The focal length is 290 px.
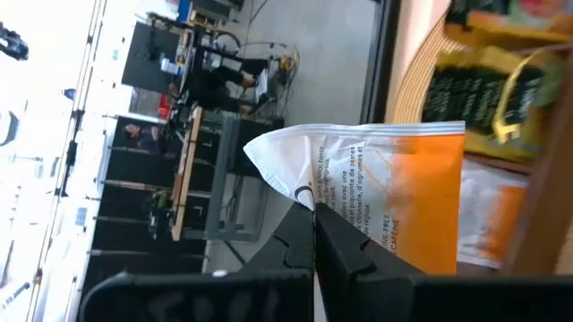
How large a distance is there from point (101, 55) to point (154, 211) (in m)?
2.26

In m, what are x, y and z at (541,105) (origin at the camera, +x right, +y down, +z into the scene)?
(0.159, -0.036, 0.181)

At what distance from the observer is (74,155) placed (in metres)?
3.19

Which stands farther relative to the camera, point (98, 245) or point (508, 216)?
point (98, 245)

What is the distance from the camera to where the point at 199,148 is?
102.26 inches

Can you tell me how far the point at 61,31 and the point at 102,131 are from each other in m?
1.24

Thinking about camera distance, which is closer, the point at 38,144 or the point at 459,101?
the point at 459,101

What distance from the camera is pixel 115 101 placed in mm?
3620

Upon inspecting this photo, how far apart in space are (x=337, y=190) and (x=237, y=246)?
10.939ft

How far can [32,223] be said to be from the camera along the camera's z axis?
11.074ft

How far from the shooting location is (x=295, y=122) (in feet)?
8.32

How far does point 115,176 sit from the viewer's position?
3.56m

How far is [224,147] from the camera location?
2.51 meters

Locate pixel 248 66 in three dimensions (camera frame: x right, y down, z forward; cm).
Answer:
(-43.4, -104.2, 310.2)

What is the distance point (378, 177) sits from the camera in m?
0.11

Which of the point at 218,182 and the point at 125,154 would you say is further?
the point at 125,154

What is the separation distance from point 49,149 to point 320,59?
3.33 metres

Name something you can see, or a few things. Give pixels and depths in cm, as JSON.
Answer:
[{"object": "white-and-orange tea packet", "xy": [394, 192], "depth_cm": 10.8}]
